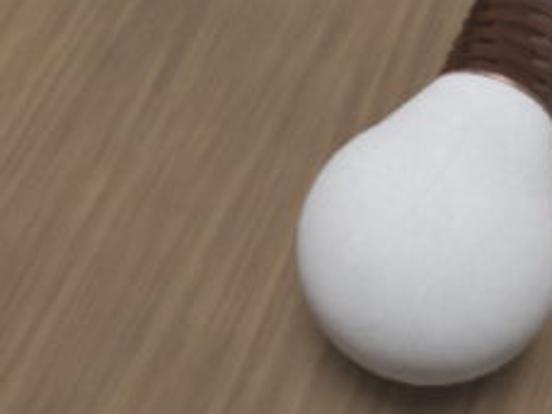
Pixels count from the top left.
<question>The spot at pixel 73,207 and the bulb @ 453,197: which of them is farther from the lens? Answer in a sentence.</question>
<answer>As for the spot at pixel 73,207 and the bulb @ 453,197, the farther away is the spot at pixel 73,207.</answer>
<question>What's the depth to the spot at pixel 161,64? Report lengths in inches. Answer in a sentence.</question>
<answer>The estimated depth of the spot at pixel 161,64 from the camera is 8.2 in.</answer>
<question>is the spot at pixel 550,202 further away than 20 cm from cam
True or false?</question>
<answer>false</answer>
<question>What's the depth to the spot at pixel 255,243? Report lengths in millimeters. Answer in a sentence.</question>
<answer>The spot at pixel 255,243 appears at a camera distance of 189 mm.</answer>
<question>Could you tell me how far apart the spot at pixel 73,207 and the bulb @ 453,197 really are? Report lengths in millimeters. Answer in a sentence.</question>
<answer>The estimated distance from the bulb @ 453,197 to the spot at pixel 73,207 is 97 mm.</answer>
